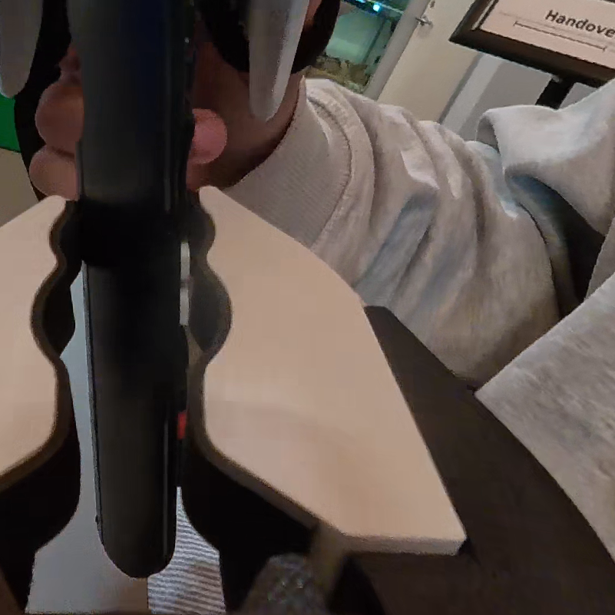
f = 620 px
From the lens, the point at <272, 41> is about 0.135 m away.
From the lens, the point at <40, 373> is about 0.077 m away.
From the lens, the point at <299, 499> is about 0.071 m away.
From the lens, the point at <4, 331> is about 0.081 m away.
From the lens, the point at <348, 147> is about 0.332 m away.
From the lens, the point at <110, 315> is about 0.123 m away.
